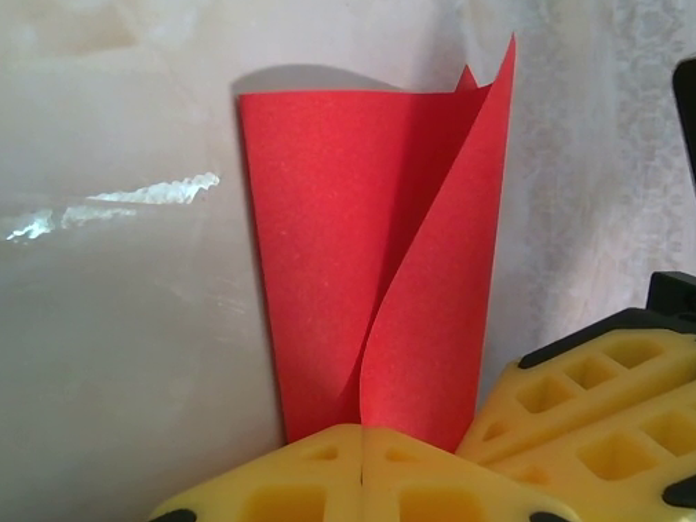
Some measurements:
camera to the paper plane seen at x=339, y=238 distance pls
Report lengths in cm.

roughly 9 cm

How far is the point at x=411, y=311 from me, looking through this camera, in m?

roughly 0.10 m

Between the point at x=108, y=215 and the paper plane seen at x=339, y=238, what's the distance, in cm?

roughly 4 cm

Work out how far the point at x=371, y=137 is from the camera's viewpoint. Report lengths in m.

roughly 0.10 m

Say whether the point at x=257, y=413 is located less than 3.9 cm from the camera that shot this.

no

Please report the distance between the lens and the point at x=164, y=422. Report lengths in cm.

roughly 7 cm

